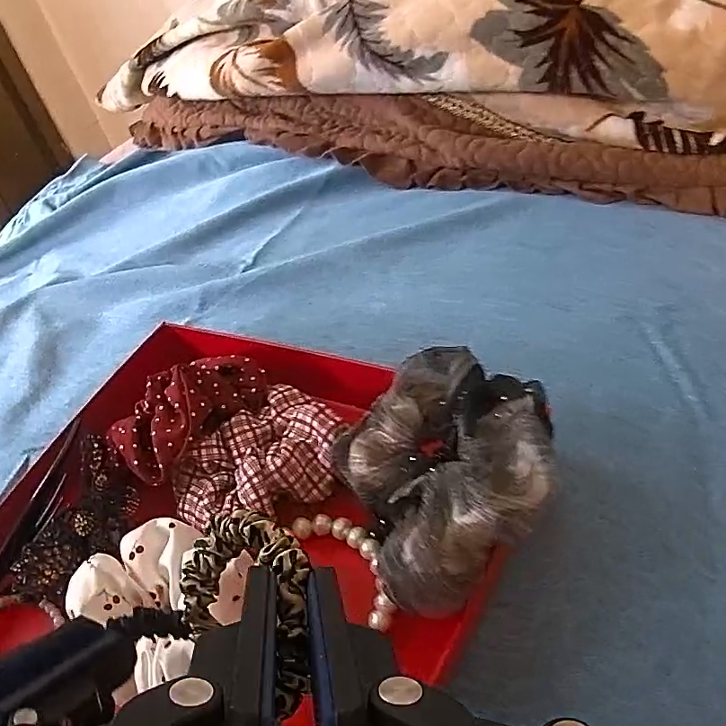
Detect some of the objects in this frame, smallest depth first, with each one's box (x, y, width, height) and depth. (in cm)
1. black lace scrunchie: [333, 347, 222, 269], 17.9 cm
2. pearl bracelet: [290, 513, 106, 120], 20.5 cm
3. red plaid scrunchie: [173, 385, 172, 143], 24.0 cm
4. black lace scrunchie: [3, 433, 136, 180], 25.8 cm

